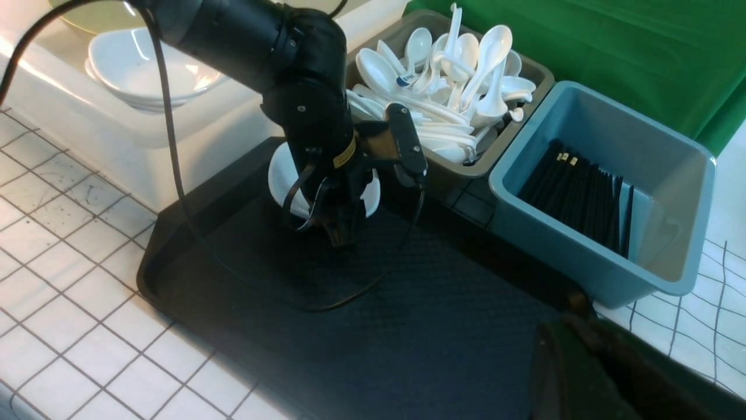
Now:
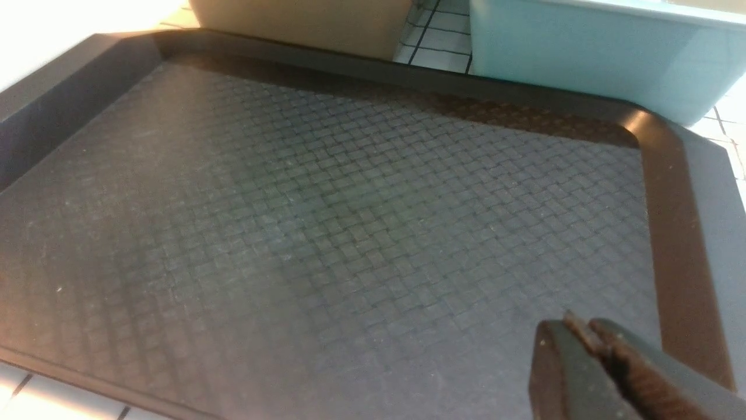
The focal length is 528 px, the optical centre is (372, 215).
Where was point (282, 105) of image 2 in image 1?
[368, 216]
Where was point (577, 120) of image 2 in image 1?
[541, 284]
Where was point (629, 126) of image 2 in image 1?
[570, 299]
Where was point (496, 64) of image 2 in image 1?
[504, 232]
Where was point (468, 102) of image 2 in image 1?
[479, 249]
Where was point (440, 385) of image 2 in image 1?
out of view
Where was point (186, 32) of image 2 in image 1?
hidden
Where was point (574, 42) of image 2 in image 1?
[550, 243]
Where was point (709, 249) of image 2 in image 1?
hidden
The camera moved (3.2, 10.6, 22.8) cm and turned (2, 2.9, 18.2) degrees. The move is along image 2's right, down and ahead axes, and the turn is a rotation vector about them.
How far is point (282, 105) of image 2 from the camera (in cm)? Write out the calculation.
Same point in image 1: (368, 216)
Lens distortion: small
With the camera's turn undone = (368, 216) rotated by (-2, -2.9, -18.2) degrees = (345, 240)
Disparity in y = 240 − 105 = 135 px
Pixels from centre = 240 − 215 = 25 px
Depth = (focal length × move down − pixels from centre × move ahead) ÷ disparity = (528 × 10.6 − 25 × 22.8) ÷ 135 = (5596.8 − 570) ÷ 135 = 5026.8 ÷ 135 = 37.2 cm
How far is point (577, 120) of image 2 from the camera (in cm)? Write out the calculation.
Same point in image 1: (541, 284)
Lens distortion: small
With the camera's turn undone = (541, 284) rotated by (-2, -2.9, -18.2) degrees = (529, 250)
Disparity in y = 250 − 120 = 130 px
Pixels from centre = 250 − 215 = 35 px
Depth = (focal length × move down − pixels from centre × move ahead) ÷ disparity = (528 × 10.6 − 35 × 22.8) ÷ 130 = (5596.8 − 798) ÷ 130 = 4798.8 ÷ 130 = 36.9 cm
